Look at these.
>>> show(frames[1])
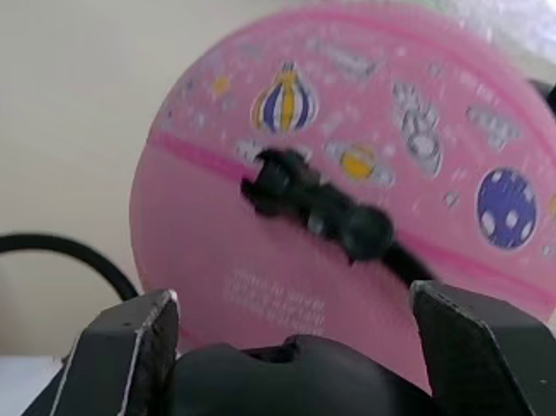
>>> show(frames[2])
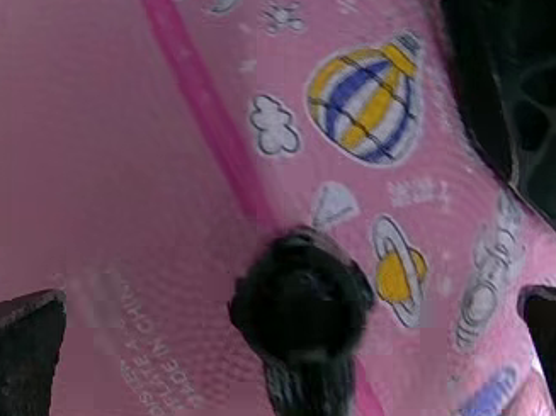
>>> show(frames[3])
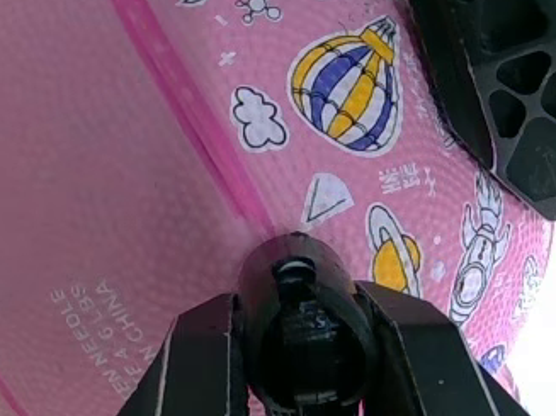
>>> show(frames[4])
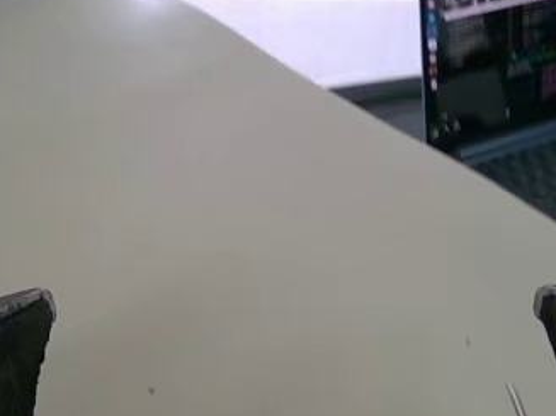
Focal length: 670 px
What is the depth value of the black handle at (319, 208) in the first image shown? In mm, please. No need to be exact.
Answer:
181 mm
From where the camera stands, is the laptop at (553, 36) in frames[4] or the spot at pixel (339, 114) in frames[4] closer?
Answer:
The spot at pixel (339, 114) in frames[4]
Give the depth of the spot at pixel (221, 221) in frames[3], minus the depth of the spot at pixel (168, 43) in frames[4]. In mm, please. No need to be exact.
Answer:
-326 mm
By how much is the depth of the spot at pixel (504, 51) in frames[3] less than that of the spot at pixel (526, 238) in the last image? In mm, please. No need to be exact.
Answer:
172 mm
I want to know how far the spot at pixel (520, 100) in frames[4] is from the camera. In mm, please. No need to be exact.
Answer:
727 mm
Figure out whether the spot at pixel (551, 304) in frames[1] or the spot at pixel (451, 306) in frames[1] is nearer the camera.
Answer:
The spot at pixel (451, 306) in frames[1]
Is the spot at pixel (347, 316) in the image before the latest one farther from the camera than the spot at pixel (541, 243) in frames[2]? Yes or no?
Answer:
No
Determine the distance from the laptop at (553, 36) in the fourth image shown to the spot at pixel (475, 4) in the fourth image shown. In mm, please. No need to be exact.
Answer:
111 mm
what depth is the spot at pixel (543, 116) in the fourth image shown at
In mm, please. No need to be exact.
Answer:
749 mm
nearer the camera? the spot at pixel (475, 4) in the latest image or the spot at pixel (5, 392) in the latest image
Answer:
The spot at pixel (5, 392) in the latest image
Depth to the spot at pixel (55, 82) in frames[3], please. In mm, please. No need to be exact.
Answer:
108 mm
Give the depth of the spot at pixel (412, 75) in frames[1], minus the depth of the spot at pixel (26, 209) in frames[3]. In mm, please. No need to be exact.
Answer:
107 mm
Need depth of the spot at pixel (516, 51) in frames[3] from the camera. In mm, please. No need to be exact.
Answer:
108 mm
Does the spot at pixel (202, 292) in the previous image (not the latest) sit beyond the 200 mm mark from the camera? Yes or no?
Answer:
No
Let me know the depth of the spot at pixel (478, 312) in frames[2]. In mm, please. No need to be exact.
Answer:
112 mm
